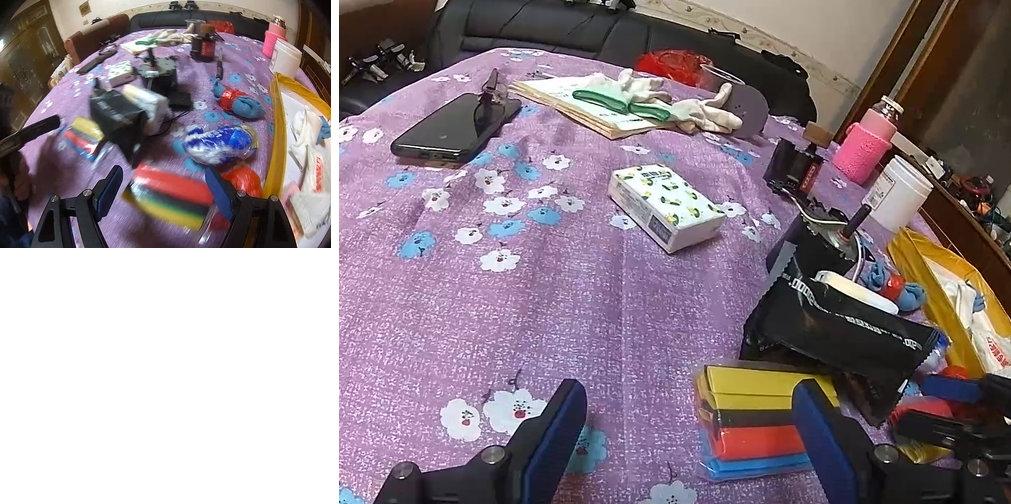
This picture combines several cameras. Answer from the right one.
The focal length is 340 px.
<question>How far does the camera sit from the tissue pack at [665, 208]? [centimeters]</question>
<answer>21.8 centimeters</answer>
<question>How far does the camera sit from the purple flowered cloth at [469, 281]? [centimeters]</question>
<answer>15.0 centimeters</answer>
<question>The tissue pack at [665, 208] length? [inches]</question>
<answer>3.3 inches</answer>
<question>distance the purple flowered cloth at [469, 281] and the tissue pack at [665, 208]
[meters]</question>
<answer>0.128 meters</answer>
